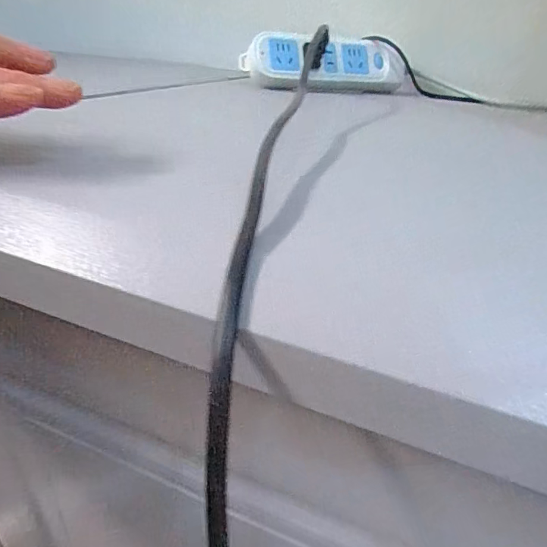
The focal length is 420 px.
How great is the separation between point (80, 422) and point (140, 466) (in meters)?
0.037

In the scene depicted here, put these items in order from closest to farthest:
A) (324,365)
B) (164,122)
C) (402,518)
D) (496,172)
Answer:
(324,365) < (402,518) < (164,122) < (496,172)

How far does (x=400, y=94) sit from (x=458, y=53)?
3.44 inches

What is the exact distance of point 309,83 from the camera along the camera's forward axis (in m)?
0.468

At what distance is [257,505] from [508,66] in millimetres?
563

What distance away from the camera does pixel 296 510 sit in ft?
0.568

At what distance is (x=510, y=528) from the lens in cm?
13.4

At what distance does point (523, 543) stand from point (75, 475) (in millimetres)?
263

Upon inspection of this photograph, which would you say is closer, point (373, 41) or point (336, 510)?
point (336, 510)

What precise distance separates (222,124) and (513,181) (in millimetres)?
395

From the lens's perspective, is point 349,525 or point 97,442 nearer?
point 349,525

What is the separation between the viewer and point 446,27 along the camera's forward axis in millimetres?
492

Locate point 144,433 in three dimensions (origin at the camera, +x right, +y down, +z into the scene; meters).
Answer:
(-0.058, 0.073, 0.190)

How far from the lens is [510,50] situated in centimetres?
48.8

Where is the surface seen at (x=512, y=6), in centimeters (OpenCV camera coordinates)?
(26.3, -29.3, 44.9)

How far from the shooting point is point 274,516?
0.180 metres

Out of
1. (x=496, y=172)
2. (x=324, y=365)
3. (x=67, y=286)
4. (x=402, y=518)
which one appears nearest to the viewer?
(x=324, y=365)

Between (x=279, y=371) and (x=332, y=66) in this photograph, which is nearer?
(x=279, y=371)

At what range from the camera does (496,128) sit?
0.514m

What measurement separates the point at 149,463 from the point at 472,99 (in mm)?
525

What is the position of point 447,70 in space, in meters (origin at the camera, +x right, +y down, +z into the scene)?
(0.228, -0.265, 0.537)

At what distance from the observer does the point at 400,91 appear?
0.514 m

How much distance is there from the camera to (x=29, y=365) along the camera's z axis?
200mm
